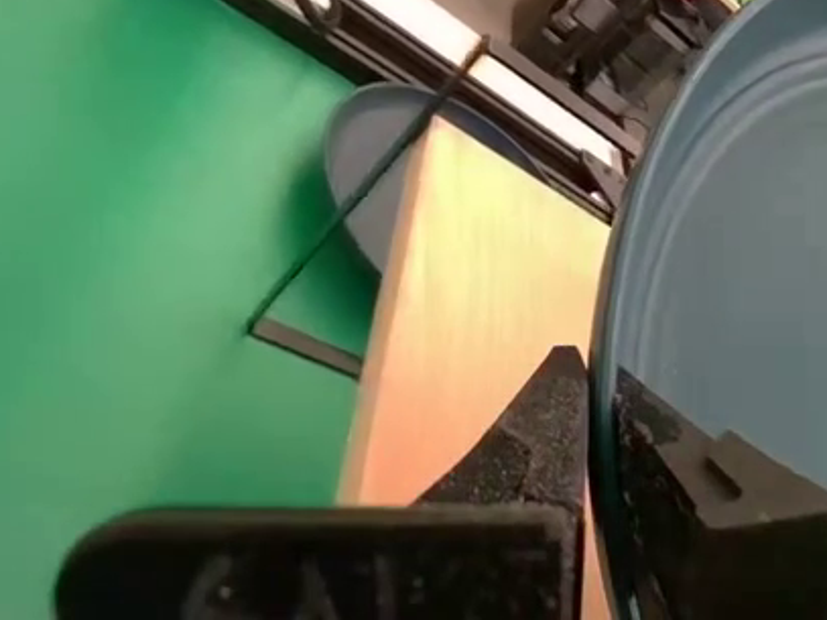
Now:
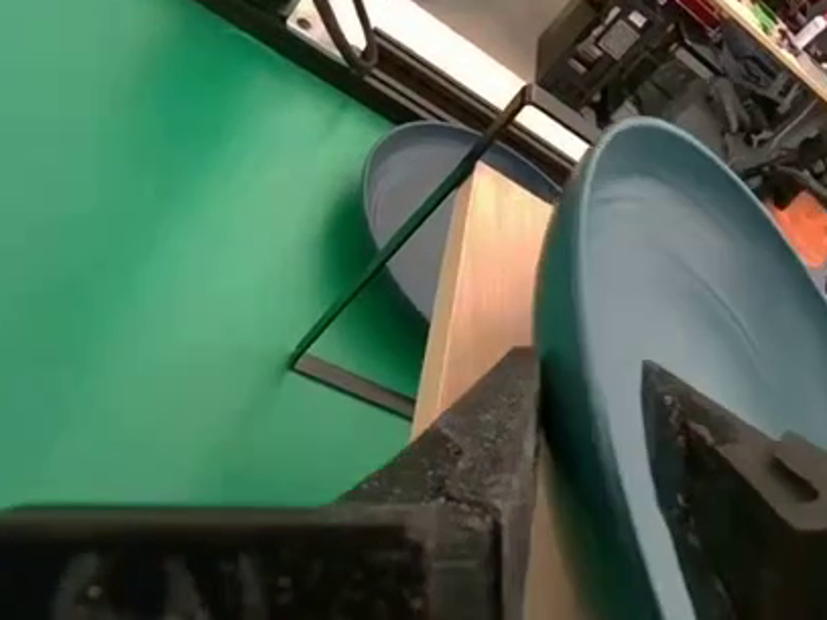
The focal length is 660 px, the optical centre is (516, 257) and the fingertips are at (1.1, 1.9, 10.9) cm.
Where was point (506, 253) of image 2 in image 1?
[462, 208]
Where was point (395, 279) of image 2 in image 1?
[355, 238]
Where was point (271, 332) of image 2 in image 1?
[231, 293]
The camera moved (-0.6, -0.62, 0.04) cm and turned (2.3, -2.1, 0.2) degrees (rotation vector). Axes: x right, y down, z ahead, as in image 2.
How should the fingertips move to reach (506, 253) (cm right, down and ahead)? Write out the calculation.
Same point in image 1: (462, 208)
Lens distortion: small
Without the rotation = (462, 208) rotated by (-2.3, 2.1, -0.2) degrees = (486, 235)
Parallax in x = 486 − 506 = -20 px
Pixels from centre = 486 − 516 = -30 px
Depth = (focal length × move right − pixels from centre × move ahead) ÷ parallax = (660 × (-0.6) − (-30) × 0.04) ÷ (-20) = (-396 − (-1.2)) ÷ (-20) = -394.8 ÷ (-20) = 19.7 cm
Right of the camera = (x − centre x) × depth ÷ focal length = (506 − 516) × 19.7 ÷ 660 = -0.3 cm
Down from the camera = (y − centre y) × depth ÷ focal length = (253 − 257) × 19.7 ÷ 660 = -0.1 cm
From the fingertips = (right, down, depth) − fingertips = (-0.3, -0.1, 19.7) − (1.1, 1.9, 10.9) = (-1.4, -2.0, 8.8) cm
Between the fingers? no
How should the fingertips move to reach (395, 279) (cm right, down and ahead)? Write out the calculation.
Same point in image 1: (355, 238)
Lens distortion: small, but the shift is too small to rely on once the turn is undone
Depth by eye ≈ 33.6 cm
Right of the camera = (x − centre x) × depth ÷ focal length = (395 − 516) × 33.6 ÷ 660 = -6.2 cm
Down from the camera = (y − centre y) × depth ÷ focal length = (279 − 257) × 33.6 ÷ 660 = 1.1 cm
From the fingertips = (right, down, depth) − fingertips = (-6.2, 1.1, 33.6) − (1.1, 1.9, 10.9) = (-7.3, -0.8, 22.7) cm
Between the fingers? no
